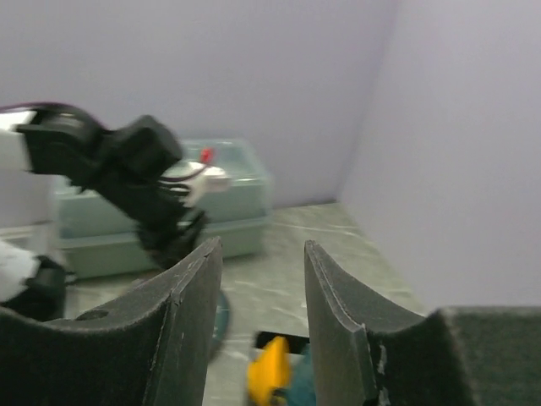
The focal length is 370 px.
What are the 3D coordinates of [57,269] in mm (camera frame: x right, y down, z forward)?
(-337, 105, 579)

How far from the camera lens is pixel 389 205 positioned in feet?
3.011

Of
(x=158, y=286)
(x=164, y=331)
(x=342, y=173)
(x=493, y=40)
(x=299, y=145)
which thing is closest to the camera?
(x=164, y=331)

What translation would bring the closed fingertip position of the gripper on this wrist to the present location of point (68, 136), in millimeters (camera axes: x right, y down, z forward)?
(-217, -91, 252)

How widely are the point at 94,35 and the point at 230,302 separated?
22.26 inches

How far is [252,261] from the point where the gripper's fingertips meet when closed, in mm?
714

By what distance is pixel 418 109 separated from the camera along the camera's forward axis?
81.0cm

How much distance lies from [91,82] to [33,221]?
35.5 centimetres

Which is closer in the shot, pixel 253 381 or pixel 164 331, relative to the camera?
pixel 164 331

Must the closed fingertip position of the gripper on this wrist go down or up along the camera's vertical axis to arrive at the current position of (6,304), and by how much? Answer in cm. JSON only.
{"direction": "down", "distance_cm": 12.8}

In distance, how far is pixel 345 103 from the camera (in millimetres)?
941

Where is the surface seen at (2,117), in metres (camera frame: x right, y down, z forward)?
(-0.294, -0.094, 0.402)

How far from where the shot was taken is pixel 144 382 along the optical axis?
6.2 centimetres

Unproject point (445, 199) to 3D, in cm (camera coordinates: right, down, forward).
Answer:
(36.6, -0.8, 75.7)

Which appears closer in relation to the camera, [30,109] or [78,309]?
[30,109]

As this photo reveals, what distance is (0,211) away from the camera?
791mm

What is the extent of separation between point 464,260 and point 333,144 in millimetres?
450

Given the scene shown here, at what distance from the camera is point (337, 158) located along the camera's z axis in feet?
3.429

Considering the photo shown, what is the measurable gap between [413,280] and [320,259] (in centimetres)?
82.0

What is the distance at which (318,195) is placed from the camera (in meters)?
1.106

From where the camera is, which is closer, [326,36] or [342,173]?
[326,36]

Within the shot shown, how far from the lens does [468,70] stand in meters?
0.689

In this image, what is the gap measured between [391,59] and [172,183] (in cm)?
65.9

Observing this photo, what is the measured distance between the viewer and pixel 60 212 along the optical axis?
24.95 inches

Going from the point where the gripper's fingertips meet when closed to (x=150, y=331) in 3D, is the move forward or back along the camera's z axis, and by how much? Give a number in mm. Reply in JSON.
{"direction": "back", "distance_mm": 85}

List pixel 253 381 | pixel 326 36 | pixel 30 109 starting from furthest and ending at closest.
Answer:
pixel 326 36 > pixel 253 381 > pixel 30 109

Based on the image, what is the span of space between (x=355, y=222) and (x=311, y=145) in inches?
9.90
